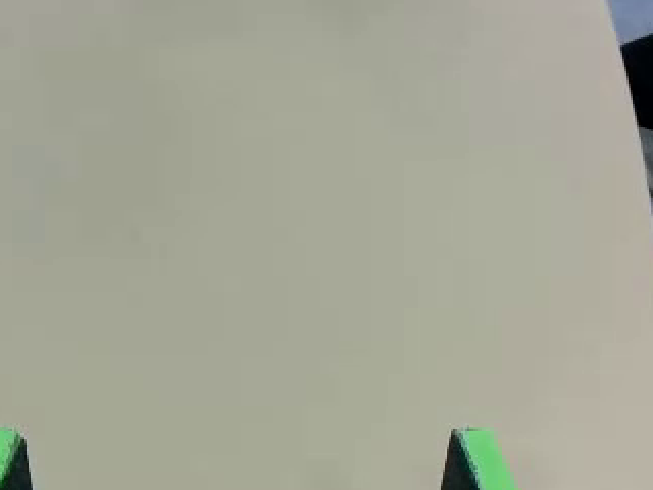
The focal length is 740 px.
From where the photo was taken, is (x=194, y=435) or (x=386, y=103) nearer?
(x=194, y=435)

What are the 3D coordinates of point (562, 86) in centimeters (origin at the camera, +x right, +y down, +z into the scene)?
(18.7, -12.2, 55.4)

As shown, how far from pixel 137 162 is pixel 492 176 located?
251 mm

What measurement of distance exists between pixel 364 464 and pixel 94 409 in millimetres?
183

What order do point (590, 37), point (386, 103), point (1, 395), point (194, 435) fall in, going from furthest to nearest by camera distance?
point (590, 37)
point (386, 103)
point (194, 435)
point (1, 395)

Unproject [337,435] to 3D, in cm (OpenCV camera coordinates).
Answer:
(0.9, 12.6, 48.3)

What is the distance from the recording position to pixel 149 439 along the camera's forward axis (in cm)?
44.9

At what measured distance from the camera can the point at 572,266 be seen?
544 mm

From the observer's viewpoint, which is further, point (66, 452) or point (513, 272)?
point (513, 272)

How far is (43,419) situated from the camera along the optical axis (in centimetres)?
43.1

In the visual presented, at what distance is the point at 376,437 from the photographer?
490mm

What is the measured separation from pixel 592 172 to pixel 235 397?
0.322 m

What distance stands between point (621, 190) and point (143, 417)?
15.76 inches

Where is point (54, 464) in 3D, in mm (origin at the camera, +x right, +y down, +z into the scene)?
(-169, 139, 430)

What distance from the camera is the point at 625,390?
554 millimetres

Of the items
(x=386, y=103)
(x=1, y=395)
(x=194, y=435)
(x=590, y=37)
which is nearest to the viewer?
(x=1, y=395)

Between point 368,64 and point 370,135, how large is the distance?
5.1 cm

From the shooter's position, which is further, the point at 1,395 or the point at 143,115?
the point at 143,115

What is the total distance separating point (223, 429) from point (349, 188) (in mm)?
179

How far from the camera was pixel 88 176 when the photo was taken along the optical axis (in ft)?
1.477

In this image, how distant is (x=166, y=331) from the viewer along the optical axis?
17.97 inches

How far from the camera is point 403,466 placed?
1.622ft

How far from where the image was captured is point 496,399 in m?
0.518
